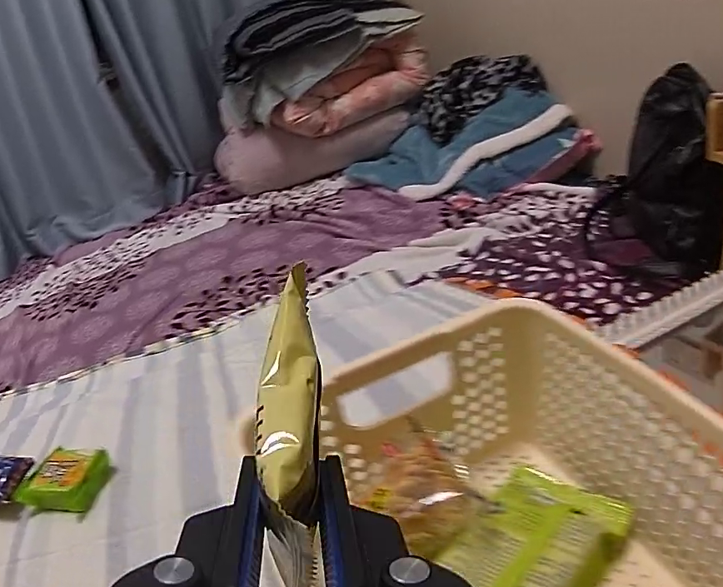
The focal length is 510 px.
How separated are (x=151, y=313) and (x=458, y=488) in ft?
2.52

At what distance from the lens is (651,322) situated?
1.497 feet

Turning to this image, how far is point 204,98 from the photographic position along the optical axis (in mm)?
1551

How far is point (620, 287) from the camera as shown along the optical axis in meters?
0.68

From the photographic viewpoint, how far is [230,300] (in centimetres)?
87.2

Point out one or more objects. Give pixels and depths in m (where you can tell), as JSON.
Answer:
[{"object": "thin yellow-gold packet", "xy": [289, 408], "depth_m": 0.113}, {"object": "cream perforated basket", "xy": [710, 500], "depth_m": 0.183}, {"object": "clear-wrapped snack", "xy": [418, 492]}, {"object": "green packet", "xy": [64, 480], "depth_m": 0.347}]

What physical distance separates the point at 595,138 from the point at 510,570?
112.9 cm

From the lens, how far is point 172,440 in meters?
0.42

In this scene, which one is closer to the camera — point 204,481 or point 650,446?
point 650,446

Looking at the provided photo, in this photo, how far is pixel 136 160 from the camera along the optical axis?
1406 mm

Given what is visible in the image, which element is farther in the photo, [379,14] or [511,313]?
[379,14]

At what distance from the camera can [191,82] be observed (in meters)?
1.49

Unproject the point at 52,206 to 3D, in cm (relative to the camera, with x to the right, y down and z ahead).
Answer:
(-96.9, -30.0, 140.8)

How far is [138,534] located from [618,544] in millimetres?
317

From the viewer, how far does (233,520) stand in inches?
3.50

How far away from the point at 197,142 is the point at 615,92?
4.072ft

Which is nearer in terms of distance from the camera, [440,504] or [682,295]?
[440,504]

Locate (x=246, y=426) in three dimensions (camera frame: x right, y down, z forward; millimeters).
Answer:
(-57, 66, 246)
